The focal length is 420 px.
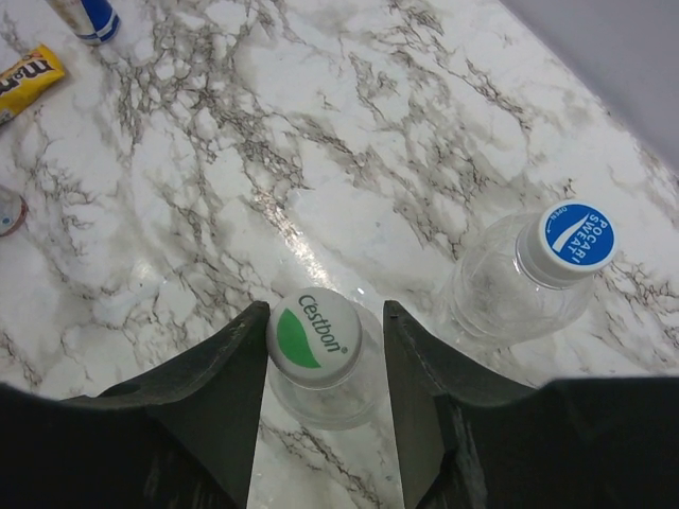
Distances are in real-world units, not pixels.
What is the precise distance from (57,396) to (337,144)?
347 millimetres

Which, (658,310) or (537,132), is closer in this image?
(658,310)

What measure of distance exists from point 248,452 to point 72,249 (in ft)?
1.262

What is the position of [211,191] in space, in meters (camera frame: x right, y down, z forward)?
(-0.130, -0.065, 0.413)

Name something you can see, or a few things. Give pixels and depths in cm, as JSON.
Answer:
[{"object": "plain bottle", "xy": [507, 295], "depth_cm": 18.9}, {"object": "green-marked cap", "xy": [313, 337], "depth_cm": 14.3}, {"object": "blue-topped cap", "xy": [573, 239], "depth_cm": 15.1}]

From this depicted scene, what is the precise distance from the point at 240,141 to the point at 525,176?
0.282 meters

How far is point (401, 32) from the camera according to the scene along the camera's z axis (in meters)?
0.449

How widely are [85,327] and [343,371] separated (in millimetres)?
343

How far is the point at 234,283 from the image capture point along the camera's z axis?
38.3 cm

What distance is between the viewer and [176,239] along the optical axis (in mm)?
402

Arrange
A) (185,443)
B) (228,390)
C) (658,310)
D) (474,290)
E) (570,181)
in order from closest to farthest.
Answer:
(185,443)
(228,390)
(474,290)
(658,310)
(570,181)

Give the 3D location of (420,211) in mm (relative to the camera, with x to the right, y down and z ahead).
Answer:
(73, -42, 387)

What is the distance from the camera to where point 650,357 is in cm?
33.3

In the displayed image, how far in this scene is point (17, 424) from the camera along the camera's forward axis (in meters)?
0.039

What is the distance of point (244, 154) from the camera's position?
16.60 inches

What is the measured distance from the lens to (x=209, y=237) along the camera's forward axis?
399 mm

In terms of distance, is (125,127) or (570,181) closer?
(570,181)

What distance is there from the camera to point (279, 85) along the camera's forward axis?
44.3 centimetres
